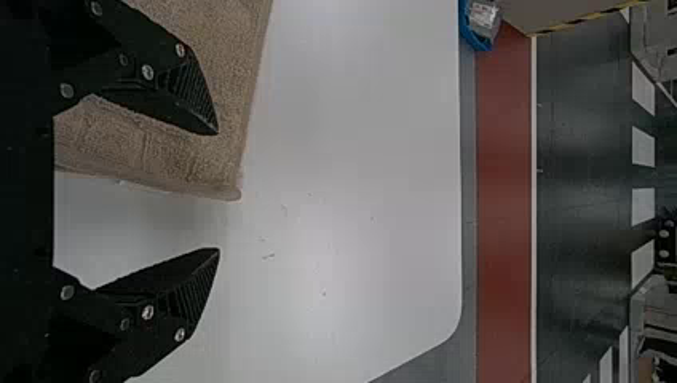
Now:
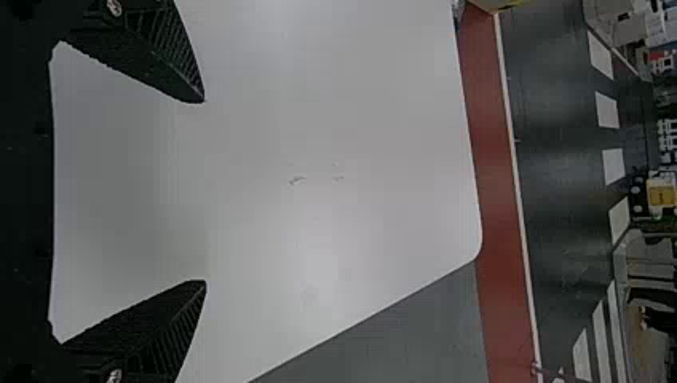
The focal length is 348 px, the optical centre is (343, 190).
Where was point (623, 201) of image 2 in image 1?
[648, 244]
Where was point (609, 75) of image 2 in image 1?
[649, 110]
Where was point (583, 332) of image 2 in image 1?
[587, 378]
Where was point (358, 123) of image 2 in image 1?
[309, 183]
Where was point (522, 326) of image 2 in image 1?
[521, 365]
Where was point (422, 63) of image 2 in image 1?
[410, 108]
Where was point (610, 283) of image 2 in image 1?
[624, 329]
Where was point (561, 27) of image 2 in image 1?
[603, 56]
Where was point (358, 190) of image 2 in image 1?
[297, 266]
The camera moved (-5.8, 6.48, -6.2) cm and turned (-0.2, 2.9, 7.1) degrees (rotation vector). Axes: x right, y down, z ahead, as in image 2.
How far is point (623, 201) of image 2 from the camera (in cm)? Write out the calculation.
Match in image 1: (648, 244)
Lens distortion: small
With the camera's turn undone = (648, 244) rotated by (0.2, -2.9, -7.1) degrees = (622, 205)
Disparity in y = 205 - 201 = 4 px, too small to triangulate
Estimated depth ≈ 624.0 cm
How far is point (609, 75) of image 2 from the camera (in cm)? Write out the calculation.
Match in image 1: (649, 110)
Lens distortion: small
With the camera's turn undone = (649, 110) rotated by (0.2, -2.9, -7.1) degrees = (608, 77)
Disparity in y = 77 - 75 = 2 px, too small to triangulate
Estimated depth ≈ 623.5 cm
